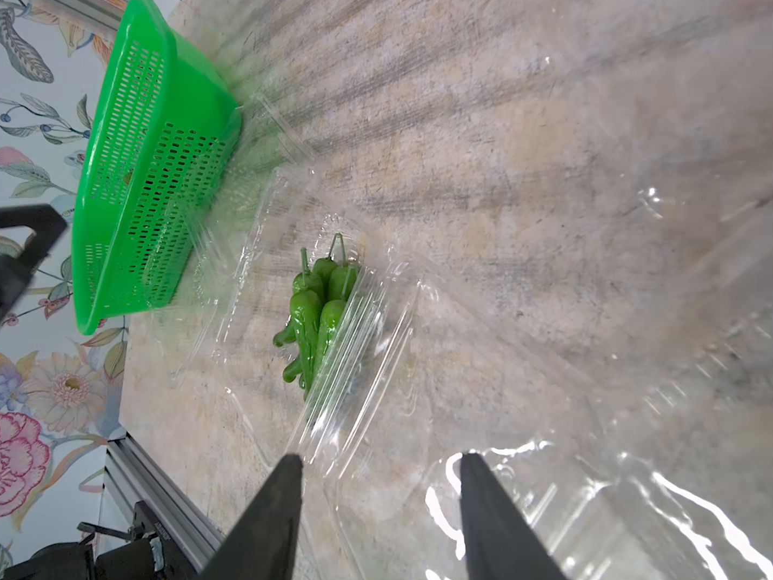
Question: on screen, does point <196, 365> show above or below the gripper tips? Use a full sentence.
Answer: Point <196, 365> appears above the gripper tips in the picture.

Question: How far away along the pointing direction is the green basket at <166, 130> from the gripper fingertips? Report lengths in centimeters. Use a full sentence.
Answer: For the fingertips to be even with the green basket at <166, 130>, the arm must advance 31.8 cm.

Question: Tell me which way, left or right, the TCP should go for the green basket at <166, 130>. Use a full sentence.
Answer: To reach the green basket at <166, 130>, the hand has to go left.

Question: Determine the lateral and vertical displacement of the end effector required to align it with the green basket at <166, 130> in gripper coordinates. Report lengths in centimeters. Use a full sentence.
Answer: It's 21.5 cm left and 4.5 cm up in the gripper's frame.

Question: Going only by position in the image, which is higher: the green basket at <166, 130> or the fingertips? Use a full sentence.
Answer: The green basket at <166, 130> is higher in the image.

